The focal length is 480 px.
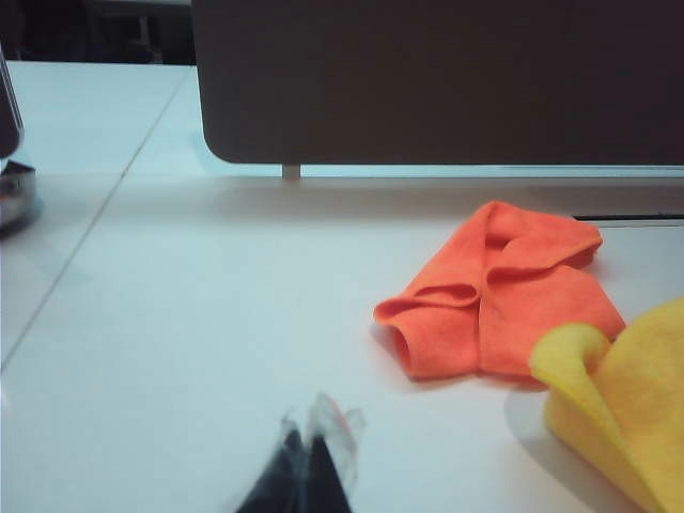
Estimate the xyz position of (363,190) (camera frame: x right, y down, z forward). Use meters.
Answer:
(0.016, -0.083, 0.602)

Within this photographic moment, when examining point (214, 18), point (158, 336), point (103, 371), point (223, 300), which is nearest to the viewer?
point (103, 371)

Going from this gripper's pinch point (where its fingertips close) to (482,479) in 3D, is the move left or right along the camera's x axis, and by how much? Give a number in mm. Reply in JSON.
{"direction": "right", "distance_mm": 80}

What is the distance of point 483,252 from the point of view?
0.456 metres

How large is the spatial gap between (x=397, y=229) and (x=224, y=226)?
0.590 feet

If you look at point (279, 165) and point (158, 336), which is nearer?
point (158, 336)

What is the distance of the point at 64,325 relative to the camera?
0.354 metres

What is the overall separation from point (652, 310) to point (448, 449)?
0.160 metres

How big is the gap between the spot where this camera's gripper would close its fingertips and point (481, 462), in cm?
21.0

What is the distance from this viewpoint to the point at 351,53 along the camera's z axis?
545 millimetres

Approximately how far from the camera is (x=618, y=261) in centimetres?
48.5

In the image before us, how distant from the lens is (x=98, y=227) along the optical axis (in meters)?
0.483

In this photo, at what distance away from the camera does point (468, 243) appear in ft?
1.505

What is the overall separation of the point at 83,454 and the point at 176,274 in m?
0.181

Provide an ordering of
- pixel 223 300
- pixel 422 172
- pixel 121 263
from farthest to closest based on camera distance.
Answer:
1. pixel 422 172
2. pixel 121 263
3. pixel 223 300

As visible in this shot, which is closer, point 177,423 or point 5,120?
point 177,423

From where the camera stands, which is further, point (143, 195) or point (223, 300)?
point (143, 195)

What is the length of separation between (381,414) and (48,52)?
326.6 cm

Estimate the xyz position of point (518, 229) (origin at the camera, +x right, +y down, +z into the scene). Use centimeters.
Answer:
(16.5, -2.8, 47.9)

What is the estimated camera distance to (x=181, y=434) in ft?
0.914

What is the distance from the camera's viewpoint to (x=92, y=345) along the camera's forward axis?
1.104 feet

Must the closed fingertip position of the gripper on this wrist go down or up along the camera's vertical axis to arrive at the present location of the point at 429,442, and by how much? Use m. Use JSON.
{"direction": "down", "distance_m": 0.069}

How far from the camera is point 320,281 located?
0.421 m

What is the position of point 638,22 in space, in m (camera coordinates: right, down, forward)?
(0.343, -0.280, 0.578)

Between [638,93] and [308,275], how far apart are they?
19.99 inches

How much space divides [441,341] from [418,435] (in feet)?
0.222

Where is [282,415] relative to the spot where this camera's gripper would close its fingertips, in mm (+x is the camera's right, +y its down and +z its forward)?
(-32, 57, 199)
